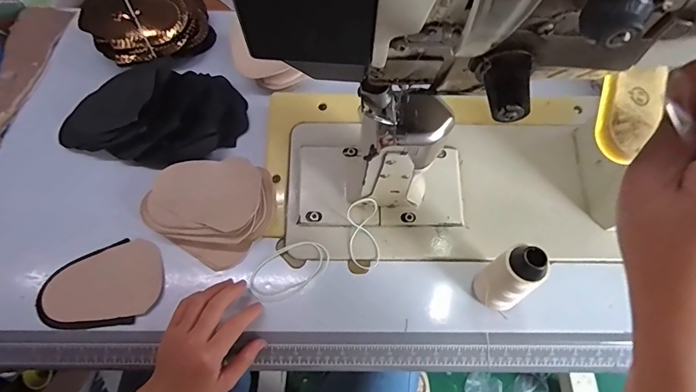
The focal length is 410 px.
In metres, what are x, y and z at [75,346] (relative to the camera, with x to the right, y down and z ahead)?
(-0.289, 0.159, 0.439)

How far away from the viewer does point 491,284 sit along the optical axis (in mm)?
427

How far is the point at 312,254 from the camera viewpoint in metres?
0.483

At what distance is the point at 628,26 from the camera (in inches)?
5.79

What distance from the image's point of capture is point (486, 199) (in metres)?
0.508

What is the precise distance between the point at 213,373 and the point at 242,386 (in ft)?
2.119

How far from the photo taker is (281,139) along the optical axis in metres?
0.533

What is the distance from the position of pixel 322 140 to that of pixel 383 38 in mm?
328

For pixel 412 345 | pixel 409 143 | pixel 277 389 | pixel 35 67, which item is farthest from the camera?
pixel 277 389

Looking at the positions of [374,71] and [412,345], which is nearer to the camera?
[374,71]

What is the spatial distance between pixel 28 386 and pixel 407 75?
1049mm

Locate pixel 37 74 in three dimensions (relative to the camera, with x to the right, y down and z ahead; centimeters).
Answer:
(-44.2, -17.3, 59.0)

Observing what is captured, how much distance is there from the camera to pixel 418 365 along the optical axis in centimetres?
45.3

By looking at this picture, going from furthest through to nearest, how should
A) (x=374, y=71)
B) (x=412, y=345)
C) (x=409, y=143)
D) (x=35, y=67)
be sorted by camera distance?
(x=35, y=67)
(x=412, y=345)
(x=409, y=143)
(x=374, y=71)

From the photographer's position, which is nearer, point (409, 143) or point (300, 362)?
point (409, 143)

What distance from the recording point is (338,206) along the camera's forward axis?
498 millimetres

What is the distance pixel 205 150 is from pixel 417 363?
0.363 meters

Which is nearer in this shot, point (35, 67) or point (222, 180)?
point (222, 180)

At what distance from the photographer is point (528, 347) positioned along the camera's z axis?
0.450m

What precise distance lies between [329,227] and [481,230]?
7.10 inches

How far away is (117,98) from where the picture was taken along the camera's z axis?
531 millimetres

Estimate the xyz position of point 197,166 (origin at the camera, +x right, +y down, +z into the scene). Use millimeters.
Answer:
(-181, -35, 496)

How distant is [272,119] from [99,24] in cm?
28.4
